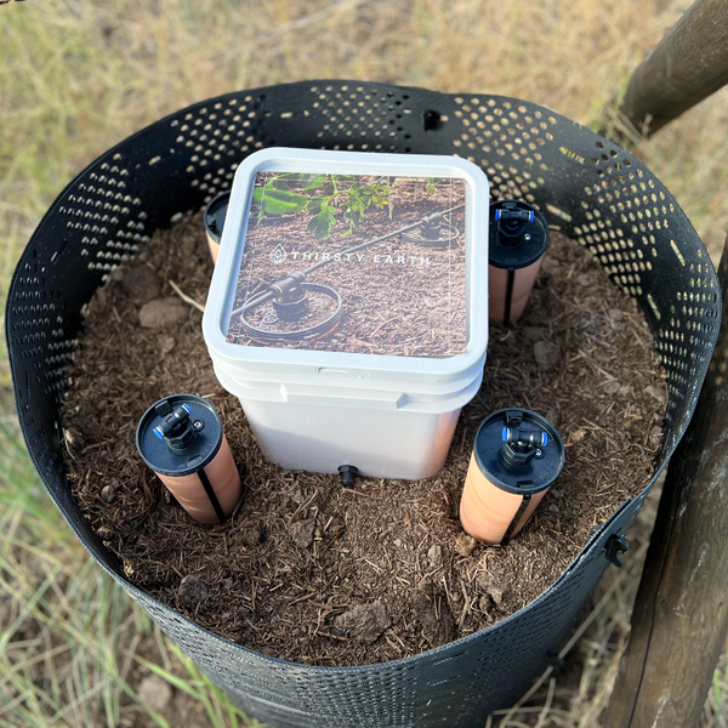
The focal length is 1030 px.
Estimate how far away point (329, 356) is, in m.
0.891
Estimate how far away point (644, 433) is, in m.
1.059
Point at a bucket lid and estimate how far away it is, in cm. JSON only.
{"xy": [352, 262], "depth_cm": 96.7}
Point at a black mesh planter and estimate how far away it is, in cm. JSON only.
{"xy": [370, 125], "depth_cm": 118.3}
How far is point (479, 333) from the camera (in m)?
0.899
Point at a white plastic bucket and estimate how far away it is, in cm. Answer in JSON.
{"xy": [341, 379], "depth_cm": 89.7}
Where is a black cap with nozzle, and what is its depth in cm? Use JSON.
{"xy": [178, 434], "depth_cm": 92.9}
